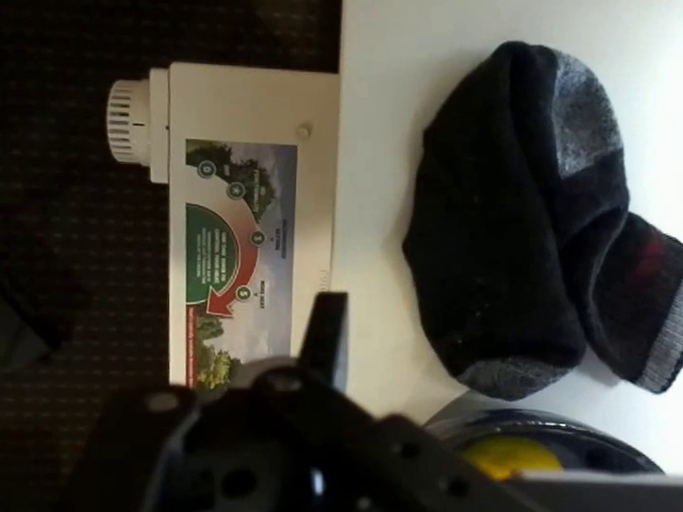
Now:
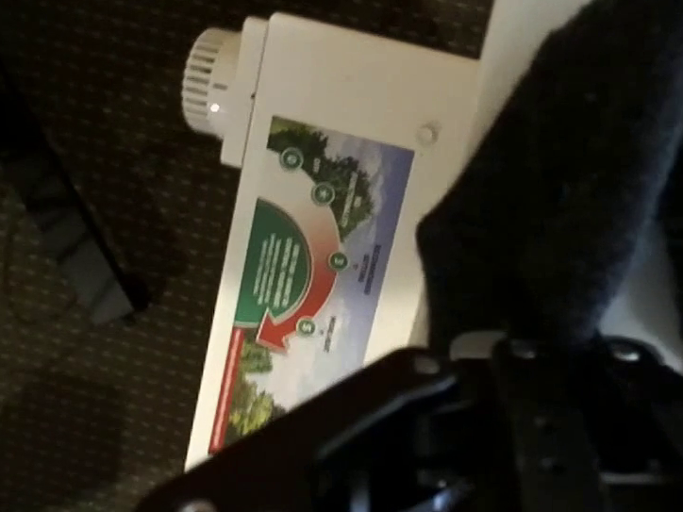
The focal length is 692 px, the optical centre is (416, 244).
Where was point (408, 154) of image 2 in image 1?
[292, 148]
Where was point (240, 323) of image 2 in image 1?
[191, 303]
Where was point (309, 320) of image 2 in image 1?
[245, 287]
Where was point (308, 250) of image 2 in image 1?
[233, 234]
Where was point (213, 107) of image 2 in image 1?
[136, 141]
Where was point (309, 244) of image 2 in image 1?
[233, 230]
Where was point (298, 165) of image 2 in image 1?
[213, 172]
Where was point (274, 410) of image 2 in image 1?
[231, 363]
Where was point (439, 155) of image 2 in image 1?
[315, 145]
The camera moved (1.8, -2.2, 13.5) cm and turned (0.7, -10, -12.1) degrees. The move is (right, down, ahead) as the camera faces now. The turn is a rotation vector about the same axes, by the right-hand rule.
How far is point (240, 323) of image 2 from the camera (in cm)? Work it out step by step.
Match in image 1: (191, 303)
Lens distortion: small
Without the rotation = (191, 303) rotated by (-0.7, 10, 12.1) degrees = (310, 275)
Parallax in x = 310 - 240 = 70 px
Pixels from centre = 310 - 416 = -106 px
Depth = (focal length * move right - pixels from centre * move ahead) / parallax = (692 * 1.8 - (-106) * 13.5) / 70 = (1245.6 - (-1431)) / 70 = 2676.6 / 70 = 38.2 cm
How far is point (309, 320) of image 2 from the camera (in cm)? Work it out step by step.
Match in image 1: (245, 287)
Lens distortion: small
Without the rotation = (245, 287) rotated by (-0.7, 10, 12.1) degrees = (362, 271)
Parallax in x = 362 - 309 = 53 px
Pixels from centre = 362 - 416 = -54 px
Depth = (focal length * move right - pixels from centre * move ahead) / parallax = (692 * 1.8 - (-54) * 13.5) / 53 = (1245.6 - (-729)) / 53 = 1974.6 / 53 = 37.3 cm
